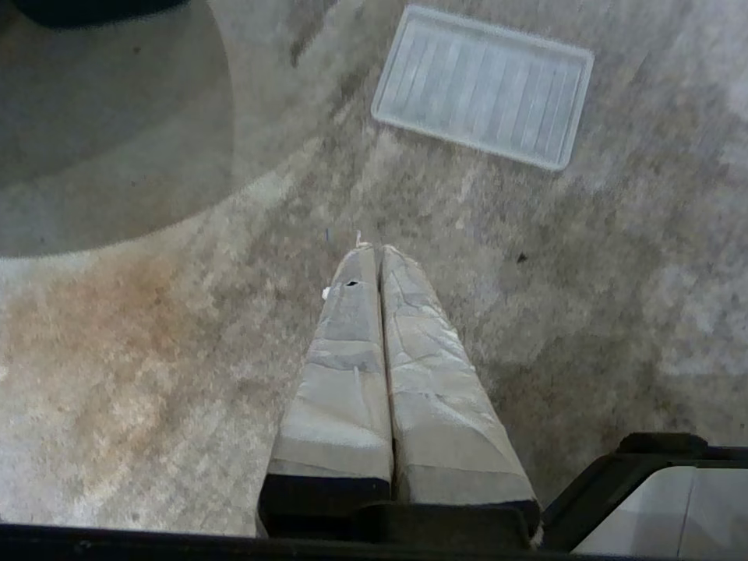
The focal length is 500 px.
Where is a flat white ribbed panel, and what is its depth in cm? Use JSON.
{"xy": [482, 87], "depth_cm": 68.7}
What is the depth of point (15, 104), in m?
0.713
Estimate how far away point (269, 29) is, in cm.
71.9
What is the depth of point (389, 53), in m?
0.702
